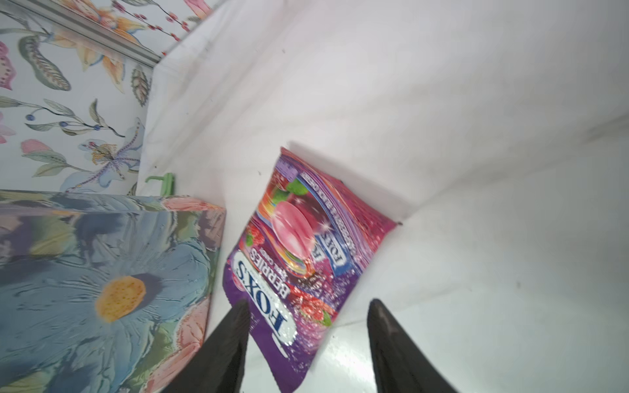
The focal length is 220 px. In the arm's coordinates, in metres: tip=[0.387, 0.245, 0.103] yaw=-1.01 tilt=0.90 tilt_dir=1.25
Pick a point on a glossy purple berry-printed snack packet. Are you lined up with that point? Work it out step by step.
Glossy purple berry-printed snack packet: pixel (313, 235)
Spot straight below the gripper: (382, 275)
Gap right in the picture ≈ -0.046 m
Gap up in the picture ≈ 0.028 m
Picture right, in the arm's axes = (cos(yaw), sin(yaw)) = (cos(-1.01), sin(-1.01)) = (0.532, -0.847)
Picture up, in the arm's axes = (-sin(yaw), cos(yaw)) = (0.847, 0.532)
Move = gap right × picture right + gap up × picture up = -0.046 × (0.532, -0.847) + 0.028 × (0.847, 0.532) = (-0.001, 0.054) m
Target = tip + move = (0.387, 0.245) + (-0.001, 0.054) = (0.386, 0.299) m
Length of the move = √((-0.001)² + 0.054²) = 0.054 m
Lined up (within 0.02 m)? 0.054 ≥ 0.02, so no
